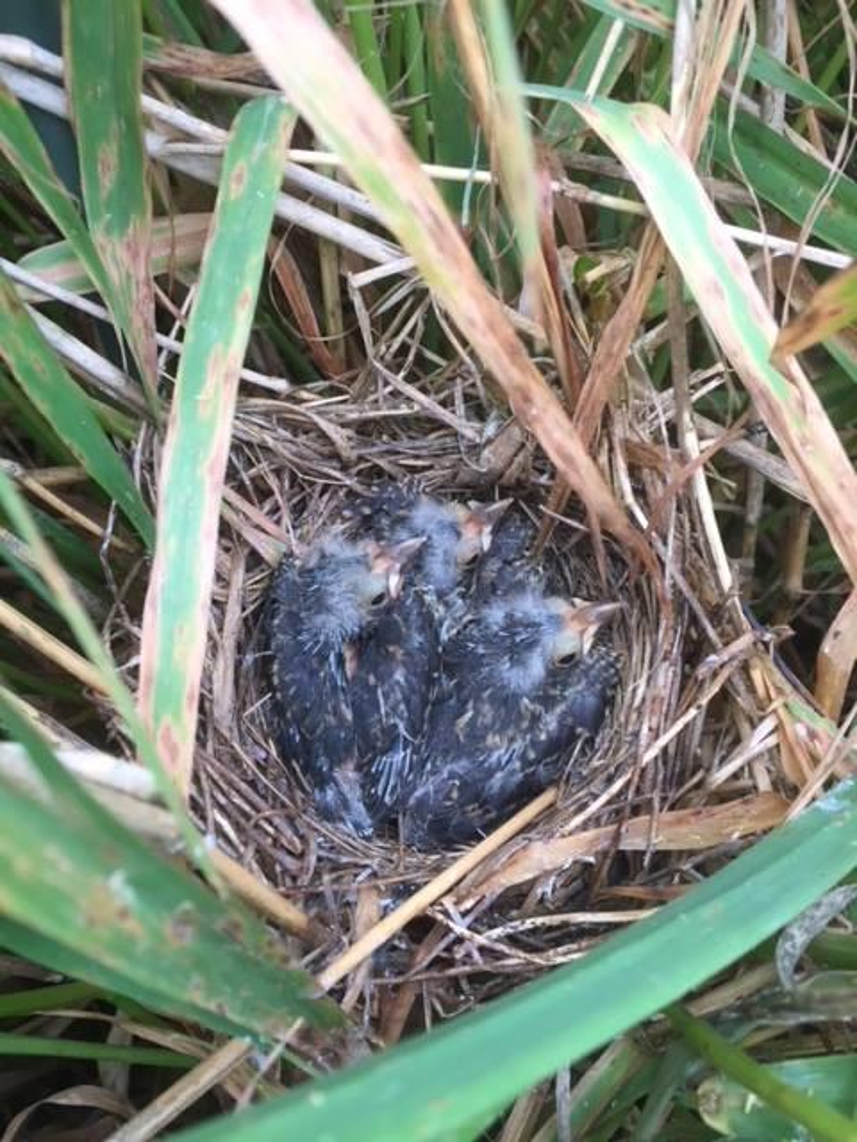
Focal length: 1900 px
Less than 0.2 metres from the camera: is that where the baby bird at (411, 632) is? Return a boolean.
False
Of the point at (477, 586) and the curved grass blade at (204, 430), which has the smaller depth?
The curved grass blade at (204, 430).
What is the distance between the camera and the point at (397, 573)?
0.351 metres.
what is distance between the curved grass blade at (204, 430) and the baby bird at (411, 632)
0.103 metres.
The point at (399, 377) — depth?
0.329 metres.
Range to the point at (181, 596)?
0.252 metres.
